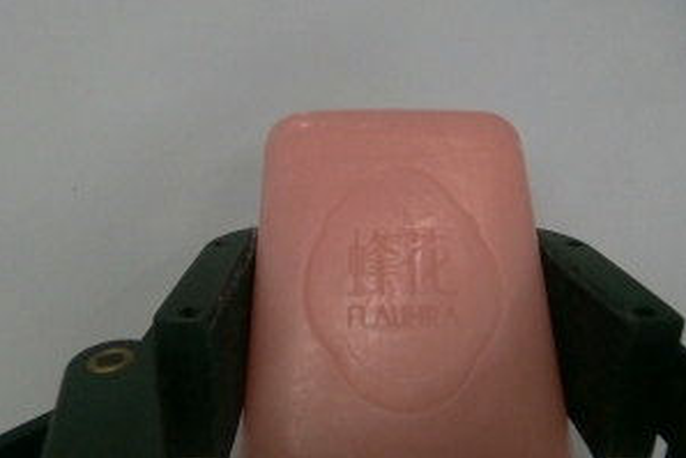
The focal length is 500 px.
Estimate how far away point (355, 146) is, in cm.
8.4
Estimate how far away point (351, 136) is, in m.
0.085
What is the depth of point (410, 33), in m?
0.154
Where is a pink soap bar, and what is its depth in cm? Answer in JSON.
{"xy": [404, 410], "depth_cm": 6.8}
